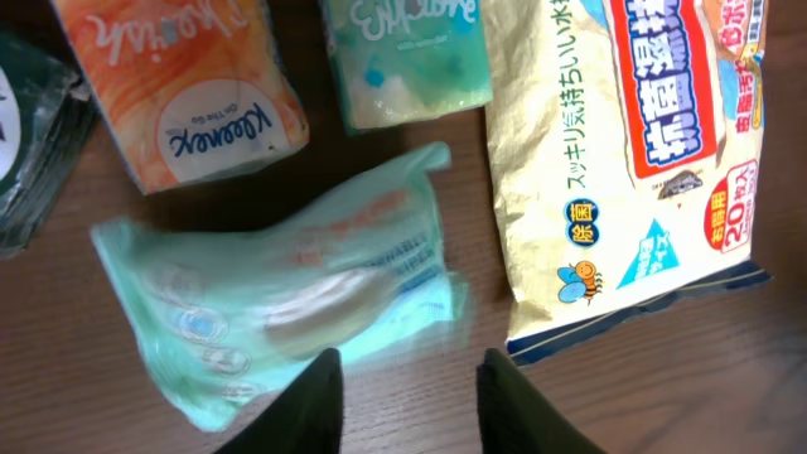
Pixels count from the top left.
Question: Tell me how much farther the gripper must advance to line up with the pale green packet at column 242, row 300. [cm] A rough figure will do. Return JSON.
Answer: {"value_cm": 3}

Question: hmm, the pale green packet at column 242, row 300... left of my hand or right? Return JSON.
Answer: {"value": "left"}

